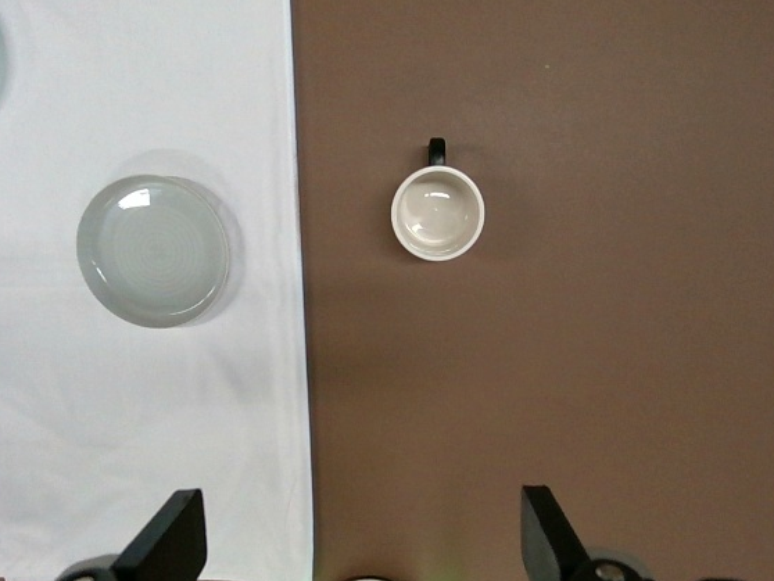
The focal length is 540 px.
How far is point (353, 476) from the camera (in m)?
0.70
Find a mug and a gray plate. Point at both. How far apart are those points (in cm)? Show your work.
Mug: at (436, 215), depth ~ 62.8 cm
Gray plate: at (154, 250), depth ~ 65.0 cm
Gap across the image ~ 34.3 cm
Depth gap = 65.0 - 62.8 = 2.2 cm
Straight-line distance = sqrt(gap across the image**2 + depth gap**2) = sqrt(34.3**2 + 2.2**2) = 34.4 cm
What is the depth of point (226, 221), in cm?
64.5
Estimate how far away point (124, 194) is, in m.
0.64
